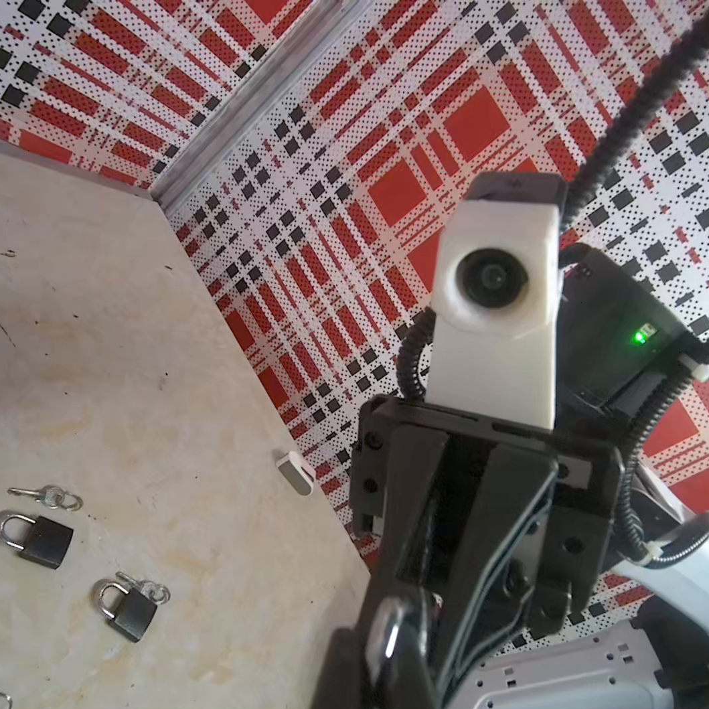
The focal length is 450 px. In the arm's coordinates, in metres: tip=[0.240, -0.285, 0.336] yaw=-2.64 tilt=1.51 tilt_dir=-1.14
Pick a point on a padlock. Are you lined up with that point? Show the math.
Padlock: at (46, 542)
Where the gripper would land if lowered straight down: left of the image
Error right in the image ~ -0.017 m, after correcting for the viewing angle (in raw pixels, the point is right of the landing spot)
Error up in the image ~ 0.195 m
Image right, in the arm's axes = (cos(yaw), sin(yaw)) = (cos(-2.64), sin(-2.64)) = (-0.877, -0.481)
Image up, in the arm's axes = (-sin(yaw), cos(yaw)) = (0.481, -0.877)
Move = error right * image right + error up * image up = -0.017 * (-0.877, -0.481) + 0.195 * (0.481, -0.877) = (0.109, -0.163) m
Target = tip + move = (0.240, -0.285) + (0.109, -0.163) = (0.349, -0.448) m
Length of the move = sqrt(0.109**2 + (-0.163)**2) = 0.196 m
Lined up (within 0.02 m)? 0.196 >= 0.02, so no
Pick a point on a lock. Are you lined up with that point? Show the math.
Lock: at (144, 595)
Where the gripper would land if lowered straight down: left of the image
Error right in the image ~ 0.074 m
Error up in the image ~ 0.204 m
Image right, in the arm's axes = (cos(yaw), sin(yaw)) = (cos(-2.64), sin(-2.64)) = (-0.877, -0.481)
Image up, in the arm's axes = (-sin(yaw), cos(yaw)) = (0.481, -0.877)
Move = error right * image right + error up * image up = 0.074 * (-0.877, -0.481) + 0.204 * (0.481, -0.877) = (0.033, -0.215) m
Target = tip + move = (0.240, -0.285) + (0.033, -0.215) = (0.273, -0.500) m
Length of the move = sqrt(0.033**2 + (-0.215)**2) = 0.218 m
Lined up (within 0.02 m)? 0.218 >= 0.02, so no
